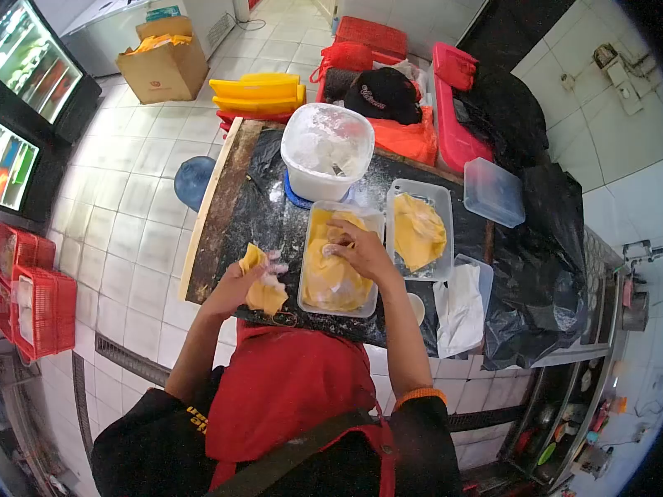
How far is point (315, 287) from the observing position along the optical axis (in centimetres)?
53.4

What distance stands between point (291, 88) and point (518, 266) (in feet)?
2.97

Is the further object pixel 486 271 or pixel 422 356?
pixel 486 271

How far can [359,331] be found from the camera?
571 millimetres

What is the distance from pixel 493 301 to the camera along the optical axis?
63.5 centimetres

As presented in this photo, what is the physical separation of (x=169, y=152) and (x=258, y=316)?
146.8cm

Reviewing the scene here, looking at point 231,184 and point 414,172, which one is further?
point 414,172

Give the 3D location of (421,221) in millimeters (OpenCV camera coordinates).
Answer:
(221, -65, 601)

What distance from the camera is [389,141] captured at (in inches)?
27.80

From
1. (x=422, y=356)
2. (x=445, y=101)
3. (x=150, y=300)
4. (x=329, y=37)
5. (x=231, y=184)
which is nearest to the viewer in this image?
(x=422, y=356)

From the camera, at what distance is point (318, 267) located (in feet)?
1.68

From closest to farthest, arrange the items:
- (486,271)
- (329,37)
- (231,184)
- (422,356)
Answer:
(422,356)
(231,184)
(486,271)
(329,37)

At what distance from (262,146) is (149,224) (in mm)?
1189

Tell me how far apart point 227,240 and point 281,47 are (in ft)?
6.43

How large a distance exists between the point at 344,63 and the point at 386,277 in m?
0.83

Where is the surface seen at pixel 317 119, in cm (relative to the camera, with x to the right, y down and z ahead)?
(-2.6, -27.1, 48.6)

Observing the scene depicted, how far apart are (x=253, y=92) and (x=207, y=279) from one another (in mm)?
594

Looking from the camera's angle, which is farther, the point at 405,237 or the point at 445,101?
the point at 445,101

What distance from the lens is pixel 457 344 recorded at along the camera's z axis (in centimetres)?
59.6

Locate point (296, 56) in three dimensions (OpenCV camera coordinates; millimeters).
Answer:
(-256, -1572, 1635)

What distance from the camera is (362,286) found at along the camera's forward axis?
57.2cm

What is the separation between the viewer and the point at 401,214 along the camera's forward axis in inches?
23.99

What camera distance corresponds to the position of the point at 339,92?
81.8cm
